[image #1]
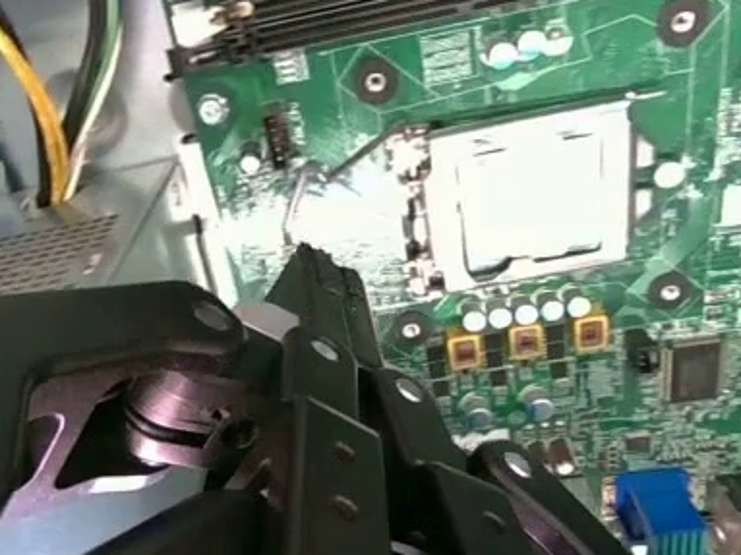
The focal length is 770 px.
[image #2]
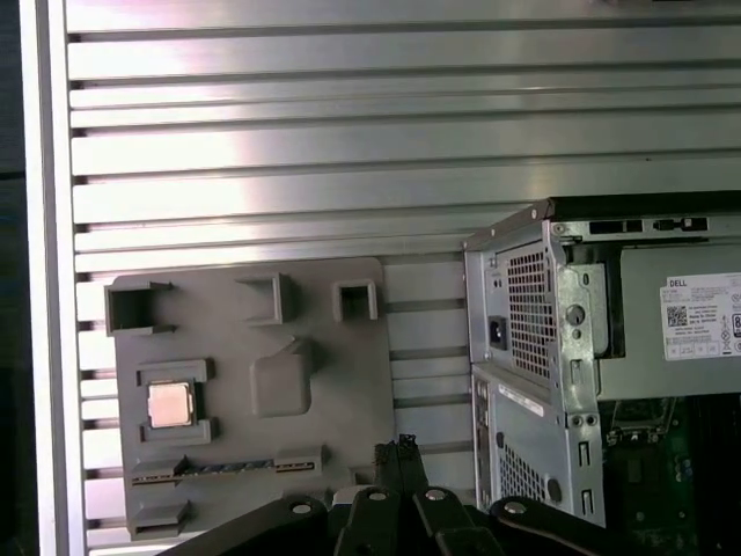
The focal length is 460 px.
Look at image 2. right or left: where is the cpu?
left
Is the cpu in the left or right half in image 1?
right
